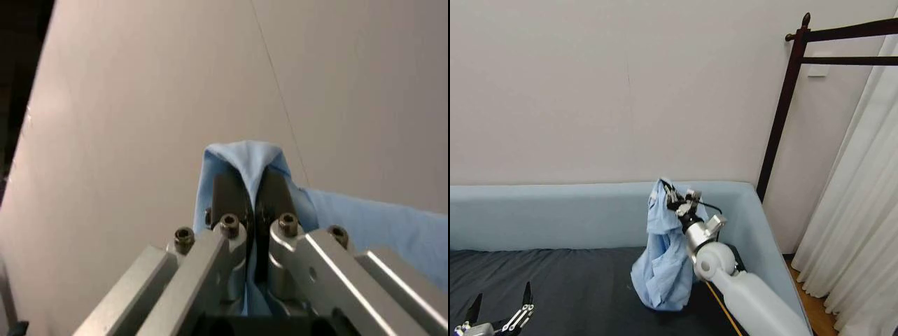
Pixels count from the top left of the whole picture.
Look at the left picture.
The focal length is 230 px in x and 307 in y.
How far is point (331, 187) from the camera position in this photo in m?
0.502

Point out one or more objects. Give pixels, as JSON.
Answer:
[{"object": "blue shirt", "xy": [244, 157]}]

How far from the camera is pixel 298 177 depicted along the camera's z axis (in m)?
0.548
